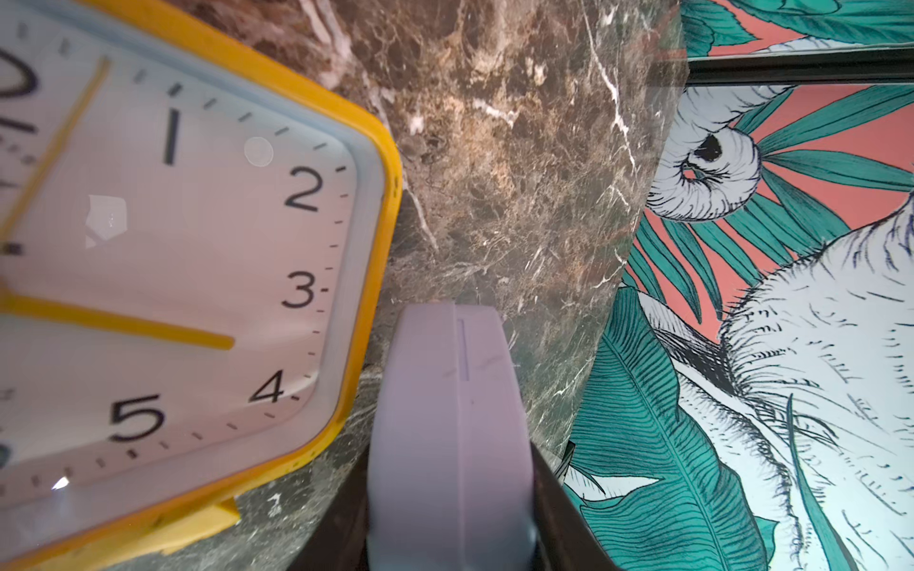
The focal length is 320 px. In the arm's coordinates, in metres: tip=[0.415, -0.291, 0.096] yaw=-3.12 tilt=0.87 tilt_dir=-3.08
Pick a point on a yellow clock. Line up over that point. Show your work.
Yellow clock: pixel (201, 185)
Going straight down, the gripper lands at: (356, 383)
Error right in the picture ≈ -0.030 m
Error up in the picture ≈ 0.074 m
Picture right, in the arm's axes = (cos(yaw), sin(yaw)) = (cos(-3.12), sin(-3.12)) = (-1.000, -0.022)
Picture up, in the arm's axes = (-sin(yaw), cos(yaw)) = (0.022, -1.000)
Move = error right × picture right + error up × picture up = -0.030 × (-1.000, -0.022) + 0.074 × (0.022, -1.000) = (0.032, -0.073) m
New position = tip + move = (0.415, -0.291) + (0.032, -0.073) = (0.447, -0.364) m
Length of the move = √(0.032² + (-0.073)²) = 0.080 m
Lined up to begin with (within 0.02 m)? 0.080 ≥ 0.02, so no
